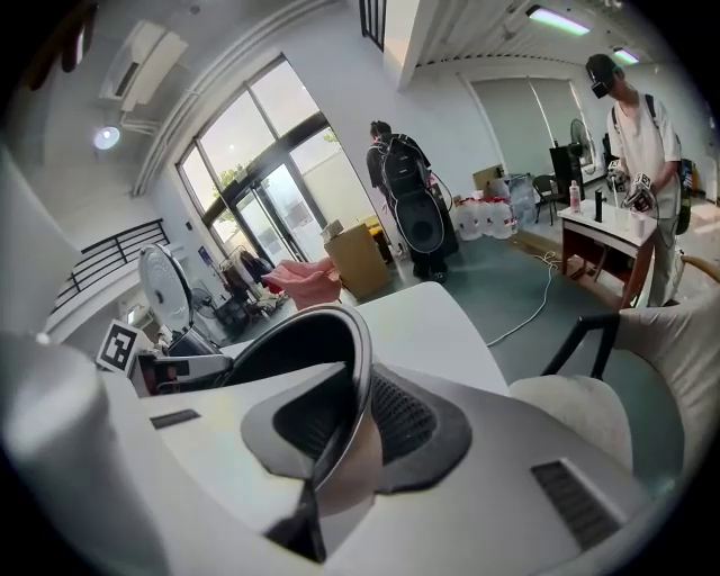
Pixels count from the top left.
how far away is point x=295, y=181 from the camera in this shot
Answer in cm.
That's 266.9 centimeters.
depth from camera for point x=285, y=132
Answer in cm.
225.3 centimeters.
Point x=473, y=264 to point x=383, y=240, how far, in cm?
approx 138.3 centimeters
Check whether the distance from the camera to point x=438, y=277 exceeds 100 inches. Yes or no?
No.
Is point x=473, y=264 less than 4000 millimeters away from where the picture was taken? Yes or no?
Yes.
